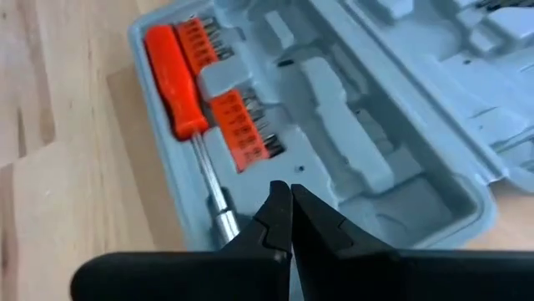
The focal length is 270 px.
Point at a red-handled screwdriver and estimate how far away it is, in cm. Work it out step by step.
Pixel: (175, 79)
Endpoints: (179, 138), (207, 129)
Span in pixels = sqrt((207 - 179)^2 + (138 - 129)^2) = 29 px
Real span: about 1.6 cm
Depth = focal length * real span / span in pixels = 270 * 1.6 / 29 = 14.9 cm
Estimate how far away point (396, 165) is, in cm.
13.3
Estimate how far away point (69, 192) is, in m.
0.167
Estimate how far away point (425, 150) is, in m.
0.125
